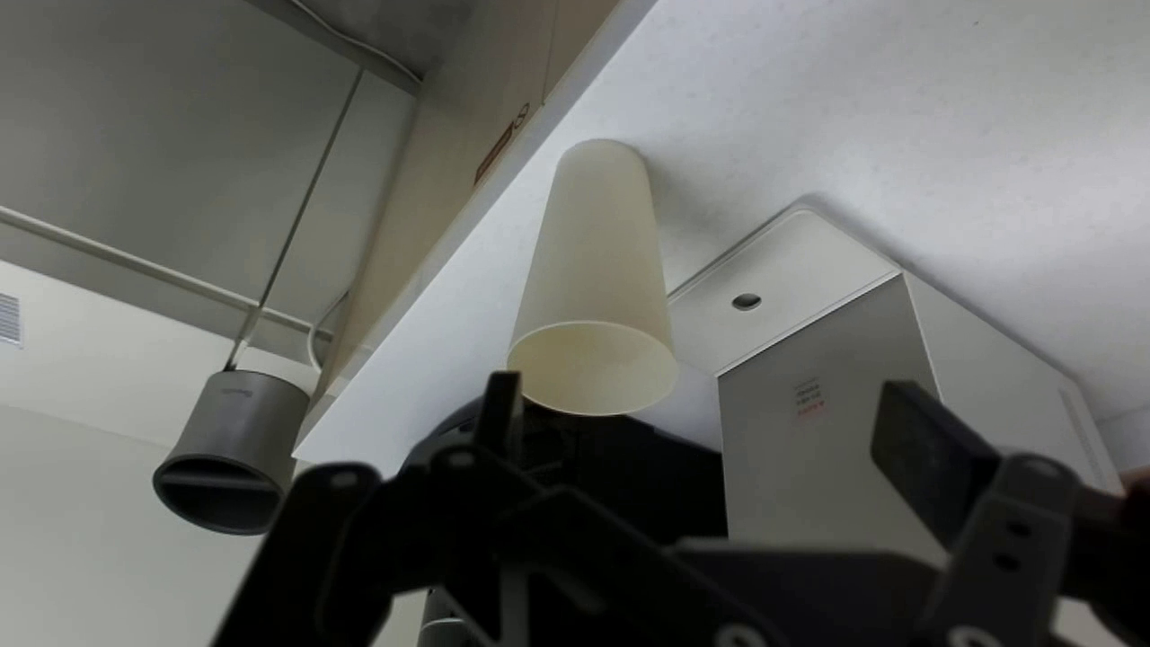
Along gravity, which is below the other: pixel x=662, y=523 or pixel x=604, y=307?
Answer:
pixel x=662, y=523
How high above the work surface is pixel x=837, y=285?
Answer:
2.3 centimeters
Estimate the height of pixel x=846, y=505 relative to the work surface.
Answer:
16.5 centimeters
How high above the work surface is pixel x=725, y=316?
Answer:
2.1 centimeters
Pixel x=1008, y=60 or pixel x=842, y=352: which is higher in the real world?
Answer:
pixel x=842, y=352
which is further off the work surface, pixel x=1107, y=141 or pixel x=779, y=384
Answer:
pixel x=779, y=384
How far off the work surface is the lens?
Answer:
32.8 centimeters
